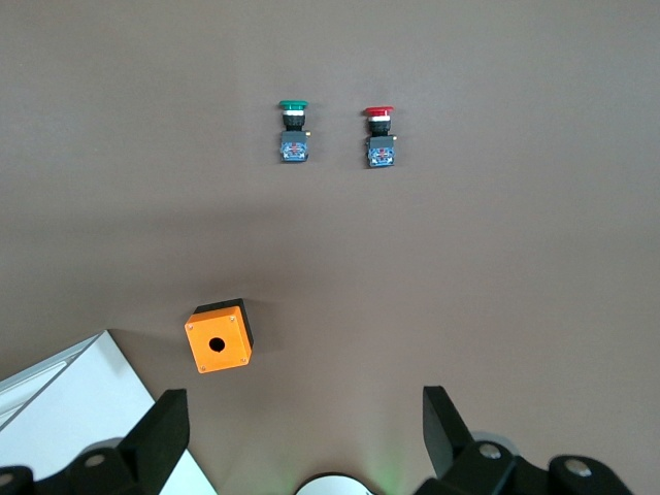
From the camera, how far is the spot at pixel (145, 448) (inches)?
Looks like 4.5 in.

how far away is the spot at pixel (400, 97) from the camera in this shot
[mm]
That's 543 mm.

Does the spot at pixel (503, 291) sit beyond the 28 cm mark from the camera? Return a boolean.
True

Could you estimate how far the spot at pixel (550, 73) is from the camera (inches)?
I'd say 21.4 in.

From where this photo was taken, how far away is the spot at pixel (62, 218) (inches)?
Estimated at 22.0 in.

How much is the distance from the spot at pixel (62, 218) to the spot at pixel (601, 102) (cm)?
Around 77.9 cm.

